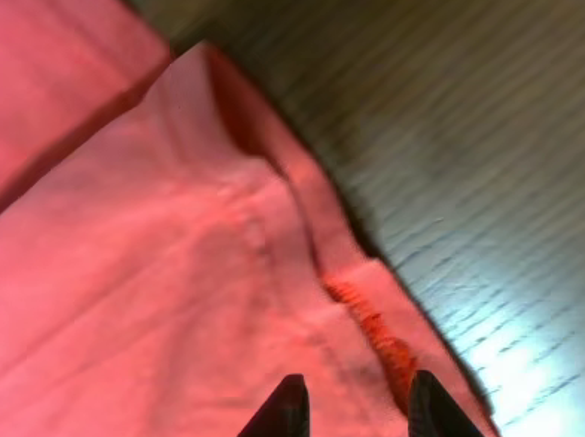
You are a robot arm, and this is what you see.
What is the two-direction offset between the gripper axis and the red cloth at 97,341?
left: 3.3 inches, then down: 1.0 inches
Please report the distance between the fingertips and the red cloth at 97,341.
4.1 inches
